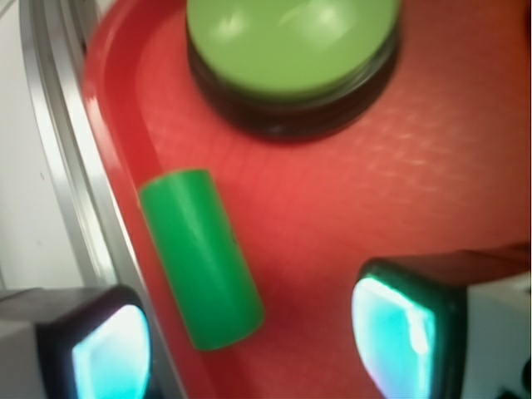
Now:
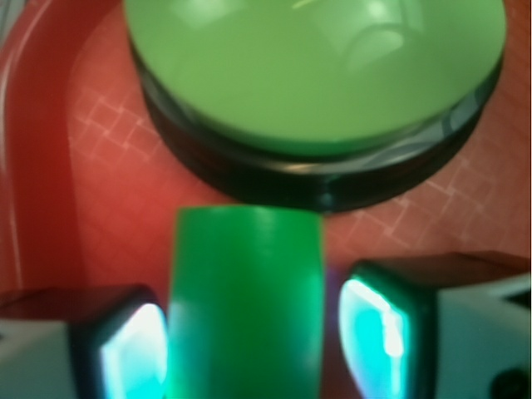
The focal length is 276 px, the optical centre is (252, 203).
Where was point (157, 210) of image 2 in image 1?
[215, 158]
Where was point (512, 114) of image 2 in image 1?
[411, 61]
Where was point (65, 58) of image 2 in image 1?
[131, 78]
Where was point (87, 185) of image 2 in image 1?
[167, 153]
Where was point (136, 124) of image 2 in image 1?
[190, 111]
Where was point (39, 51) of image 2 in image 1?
[116, 75]
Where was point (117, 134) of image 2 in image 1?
[179, 119]
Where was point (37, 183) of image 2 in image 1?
[139, 156]
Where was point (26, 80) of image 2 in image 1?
[114, 95]
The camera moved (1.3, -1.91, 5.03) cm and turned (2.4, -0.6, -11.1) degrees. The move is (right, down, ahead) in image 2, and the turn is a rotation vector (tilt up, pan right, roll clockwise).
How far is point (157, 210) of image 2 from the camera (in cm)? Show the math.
Match in image 1: (215, 158)
Lens distortion: small
With the camera's turn undone = (215, 158) rotated by (-2.4, 0.6, 11.1) degrees = (226, 164)
Disparity in x = 226 - 157 = 69 px
Pixels from centre = 226 - 252 = -26 px
Depth = (focal length · move right - pixels from centre · move ahead) / disparity = (276 · 1.3 - (-26) · 5.03) / 69 = (358.8 - (-130.78)) / 69 = 489.58 / 69 = 7.1 cm
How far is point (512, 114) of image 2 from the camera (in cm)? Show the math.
Match in image 1: (411, 61)
Lens distortion: too large to triangulate
Depth by eye ≈ 6.2 cm
